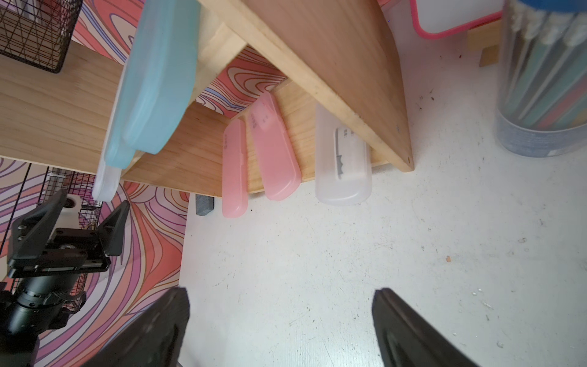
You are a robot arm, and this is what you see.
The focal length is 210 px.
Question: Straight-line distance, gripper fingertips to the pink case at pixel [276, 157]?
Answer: 0.286 meters

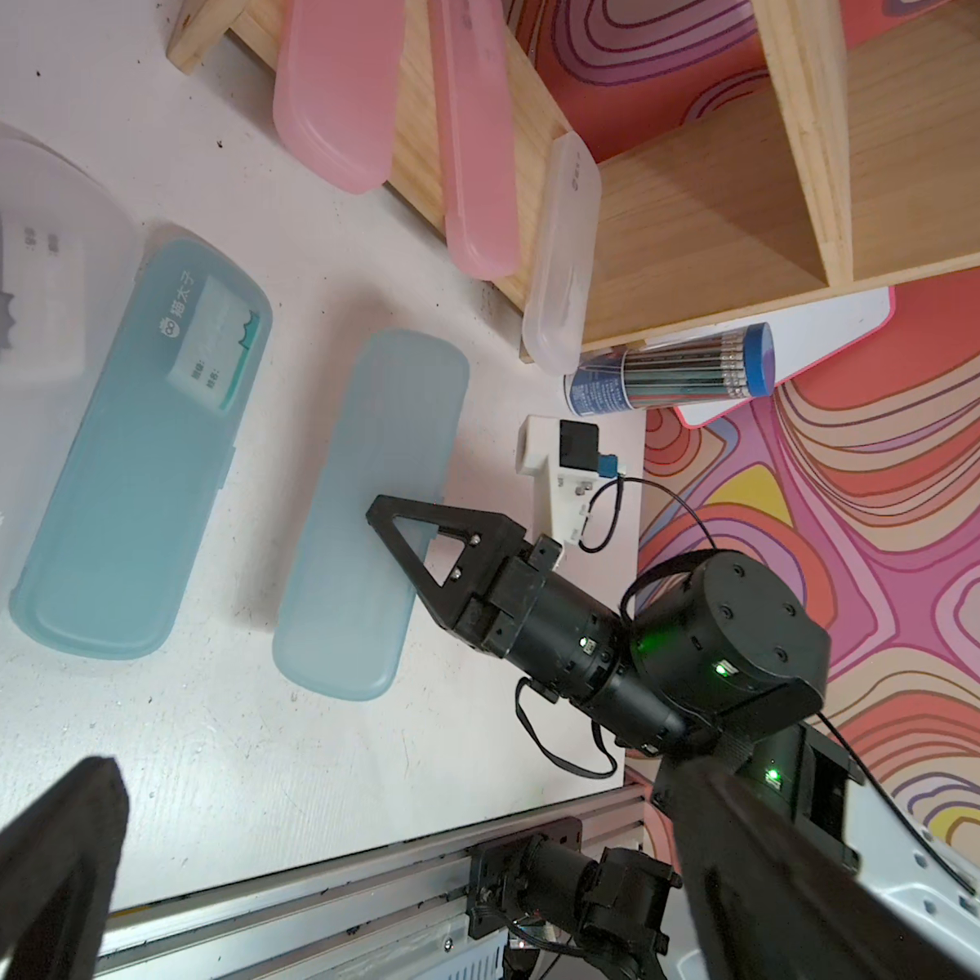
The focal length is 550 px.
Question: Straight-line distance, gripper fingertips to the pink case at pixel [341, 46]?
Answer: 0.355 meters

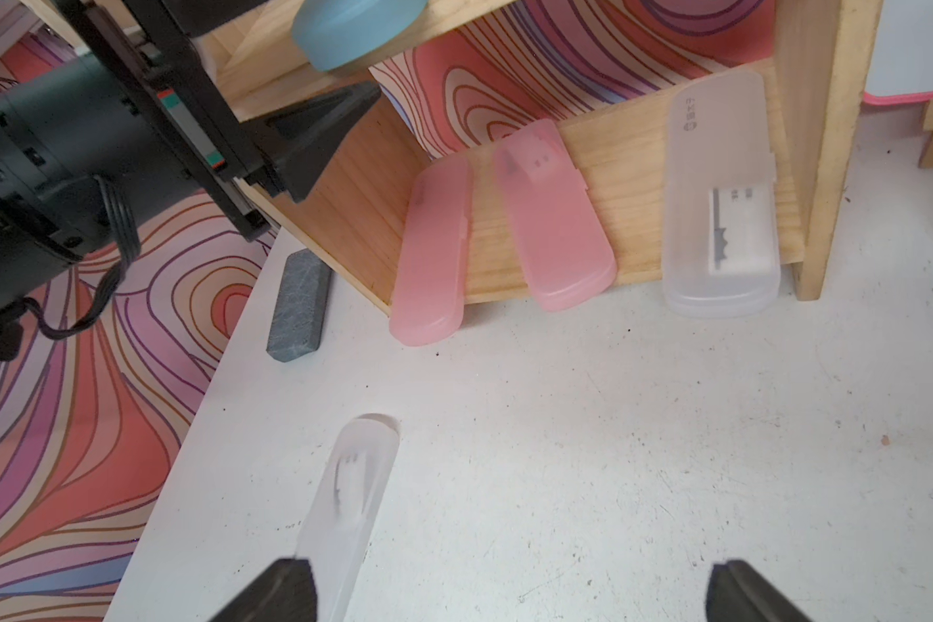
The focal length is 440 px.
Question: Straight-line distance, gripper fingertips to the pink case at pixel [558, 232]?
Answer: 0.322 meters

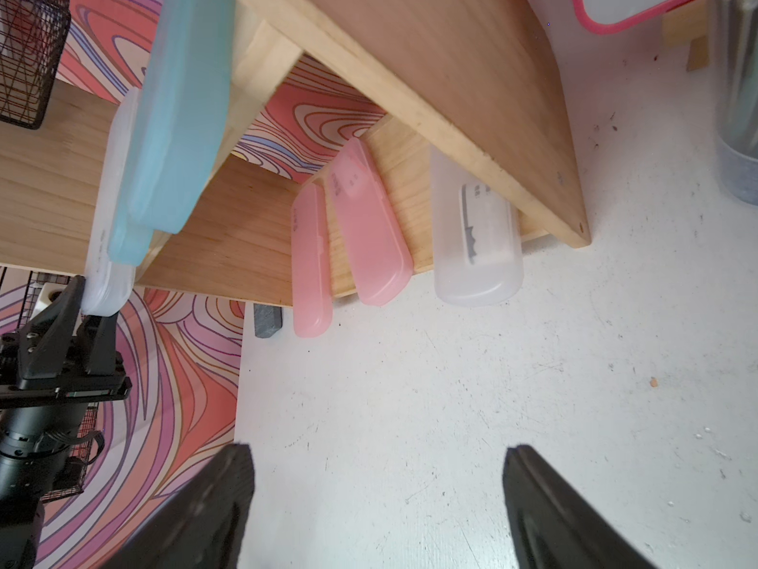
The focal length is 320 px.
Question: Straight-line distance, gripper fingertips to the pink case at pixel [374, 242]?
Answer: 0.283 meters

